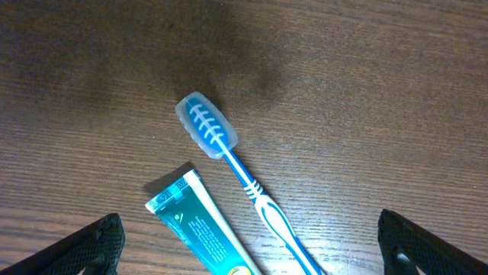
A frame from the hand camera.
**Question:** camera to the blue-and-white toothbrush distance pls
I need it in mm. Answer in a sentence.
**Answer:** Judging by eye, the blue-and-white toothbrush is 128 mm from the camera.

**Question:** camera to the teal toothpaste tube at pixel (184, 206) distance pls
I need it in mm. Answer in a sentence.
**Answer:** Judging by eye, the teal toothpaste tube is 145 mm from the camera.

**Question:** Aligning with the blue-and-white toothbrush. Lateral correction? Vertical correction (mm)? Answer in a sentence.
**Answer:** Aligning the claw with the blue-and-white toothbrush in the tool frame takes 19 mm to the left and 24 mm up.

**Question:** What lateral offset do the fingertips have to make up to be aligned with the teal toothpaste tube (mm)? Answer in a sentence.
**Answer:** Centering the tool tip on the teal toothpaste tube calls for a sideways translation of 34 mm to the left.

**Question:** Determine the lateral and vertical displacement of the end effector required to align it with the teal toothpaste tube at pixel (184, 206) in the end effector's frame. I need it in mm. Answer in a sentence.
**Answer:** It's 34 mm to the left and 27 mm down in the gripper's frame.

